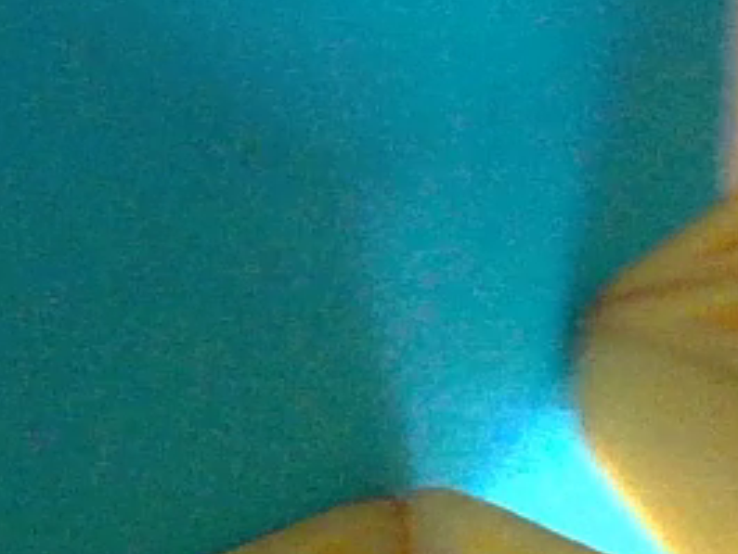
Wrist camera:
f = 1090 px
Q: how far between the surface at (96, 271) and the sheet located at (37, 43)
No need to be exact. Say it as you would aloud.
A: fifteen millimetres
Q: What's the camera depth reading for the surface at (458, 491)? No need to be exact. Say it as you would aloud.
A: ninety-six millimetres
Q: Identify whichever of the sheet located at (37, 43) and the surface at (572, 121) lies farther from the camera.
A: the surface at (572, 121)
